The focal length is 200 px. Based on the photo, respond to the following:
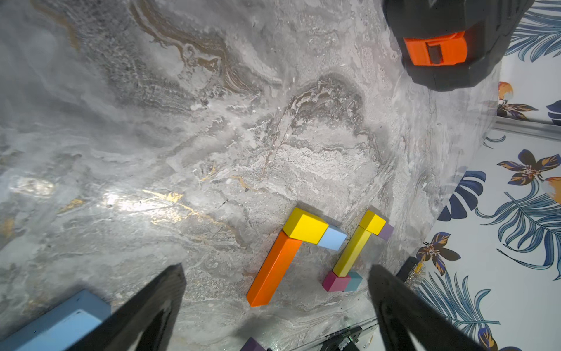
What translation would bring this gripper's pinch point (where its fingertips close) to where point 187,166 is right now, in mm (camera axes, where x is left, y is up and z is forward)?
(67, 50, 52)

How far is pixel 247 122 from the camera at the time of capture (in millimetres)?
160

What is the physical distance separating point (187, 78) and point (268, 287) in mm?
222

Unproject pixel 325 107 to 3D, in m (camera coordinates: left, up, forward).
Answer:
(-0.050, 0.057, 0.201)

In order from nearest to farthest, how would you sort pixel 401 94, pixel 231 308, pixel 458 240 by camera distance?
1. pixel 231 308
2. pixel 401 94
3. pixel 458 240

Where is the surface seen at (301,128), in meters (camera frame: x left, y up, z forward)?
(-0.025, 0.035, 0.194)

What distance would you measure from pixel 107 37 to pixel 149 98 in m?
0.03

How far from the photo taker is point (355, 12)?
0.18 metres

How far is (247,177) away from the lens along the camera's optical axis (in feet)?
0.59

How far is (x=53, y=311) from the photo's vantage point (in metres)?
0.13

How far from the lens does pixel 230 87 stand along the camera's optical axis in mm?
143

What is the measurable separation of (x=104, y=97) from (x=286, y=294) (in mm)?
301

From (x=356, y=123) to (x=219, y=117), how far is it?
0.17m

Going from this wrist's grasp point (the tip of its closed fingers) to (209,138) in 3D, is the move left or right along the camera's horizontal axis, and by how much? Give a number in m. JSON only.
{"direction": "left", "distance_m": 0.050}

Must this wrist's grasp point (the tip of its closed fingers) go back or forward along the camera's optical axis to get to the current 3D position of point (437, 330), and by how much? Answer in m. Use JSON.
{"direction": "back", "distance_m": 0.036}

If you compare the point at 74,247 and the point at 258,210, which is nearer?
the point at 74,247

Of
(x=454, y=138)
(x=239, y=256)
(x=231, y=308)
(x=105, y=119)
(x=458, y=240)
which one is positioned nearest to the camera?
(x=105, y=119)

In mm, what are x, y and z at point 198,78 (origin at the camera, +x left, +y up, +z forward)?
(52, 55, 130)

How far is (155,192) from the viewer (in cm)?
14.1

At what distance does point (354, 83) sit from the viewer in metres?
0.21

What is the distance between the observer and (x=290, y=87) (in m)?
0.17

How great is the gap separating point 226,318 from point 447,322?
0.24 metres

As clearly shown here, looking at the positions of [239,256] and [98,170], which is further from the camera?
[239,256]

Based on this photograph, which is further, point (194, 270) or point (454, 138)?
point (454, 138)

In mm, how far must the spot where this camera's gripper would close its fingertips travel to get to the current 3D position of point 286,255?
143

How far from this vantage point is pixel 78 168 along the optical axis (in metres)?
0.11

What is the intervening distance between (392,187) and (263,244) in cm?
27.5
